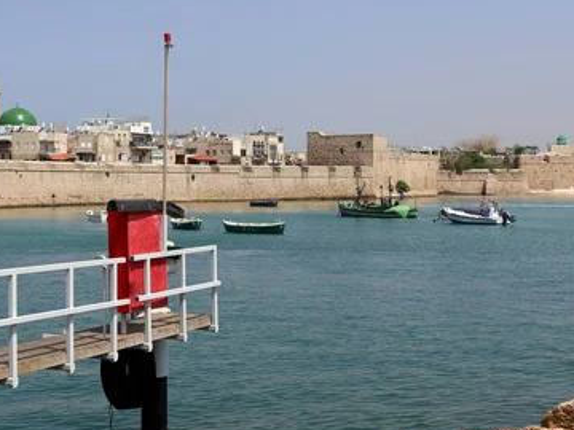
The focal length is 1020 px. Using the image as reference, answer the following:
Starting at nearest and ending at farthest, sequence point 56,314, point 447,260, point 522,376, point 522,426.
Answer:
1. point 56,314
2. point 522,426
3. point 522,376
4. point 447,260

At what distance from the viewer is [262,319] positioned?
2202cm

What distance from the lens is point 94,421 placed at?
12.3 meters

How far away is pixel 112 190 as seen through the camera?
79.3 metres

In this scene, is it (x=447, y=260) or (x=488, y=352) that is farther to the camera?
(x=447, y=260)

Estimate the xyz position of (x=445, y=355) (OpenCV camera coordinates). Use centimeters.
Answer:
(270, 241, 1743)

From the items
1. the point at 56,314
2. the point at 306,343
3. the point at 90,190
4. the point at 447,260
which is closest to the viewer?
the point at 56,314

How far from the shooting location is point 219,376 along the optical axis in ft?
50.1

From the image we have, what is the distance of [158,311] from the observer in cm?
1100

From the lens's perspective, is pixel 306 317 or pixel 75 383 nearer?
pixel 75 383

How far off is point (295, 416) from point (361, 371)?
320 cm

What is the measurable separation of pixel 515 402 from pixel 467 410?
3.01 feet

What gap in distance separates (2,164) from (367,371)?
6032cm

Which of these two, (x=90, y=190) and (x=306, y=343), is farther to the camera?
(x=90, y=190)

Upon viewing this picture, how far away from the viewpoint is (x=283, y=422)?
495 inches

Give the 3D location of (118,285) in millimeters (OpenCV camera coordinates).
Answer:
(-1718, 725, 10367)

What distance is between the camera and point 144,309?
34.0ft

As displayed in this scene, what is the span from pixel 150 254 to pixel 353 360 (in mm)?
7283

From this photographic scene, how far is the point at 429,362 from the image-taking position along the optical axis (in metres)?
16.8

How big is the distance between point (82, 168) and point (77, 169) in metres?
0.41

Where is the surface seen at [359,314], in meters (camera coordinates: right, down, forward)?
(1.64, 2.26, 23.11)

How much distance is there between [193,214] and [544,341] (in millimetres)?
58442

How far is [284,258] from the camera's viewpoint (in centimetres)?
3892
